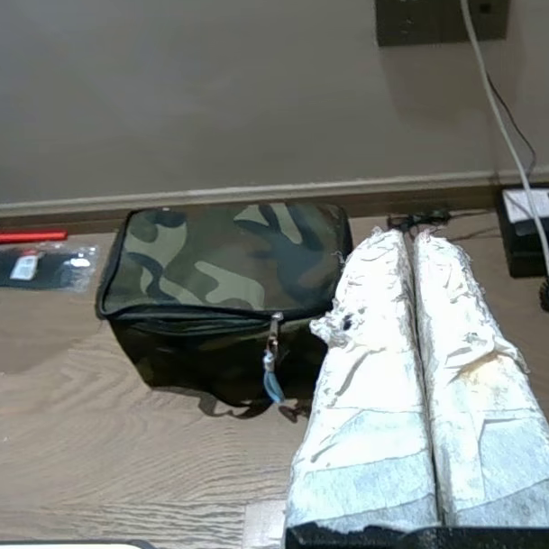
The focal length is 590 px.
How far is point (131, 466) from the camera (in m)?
0.775
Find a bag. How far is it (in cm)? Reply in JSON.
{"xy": [222, 273], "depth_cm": 73.6}
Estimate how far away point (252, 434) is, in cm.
78.7
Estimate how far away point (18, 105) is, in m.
0.858
